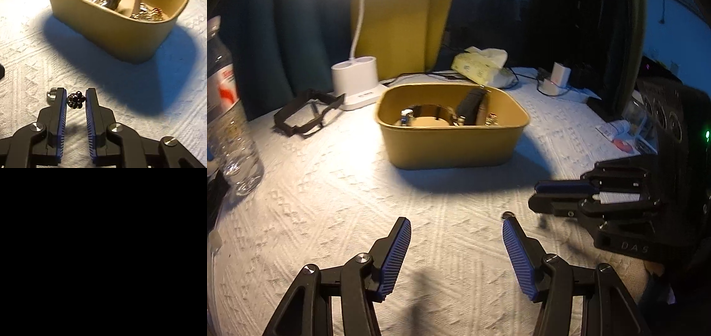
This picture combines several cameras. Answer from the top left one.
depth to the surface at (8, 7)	21.5 cm.
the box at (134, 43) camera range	14.4 cm.
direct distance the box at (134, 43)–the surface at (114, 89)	4.3 cm.
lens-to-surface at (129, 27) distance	12.9 cm.
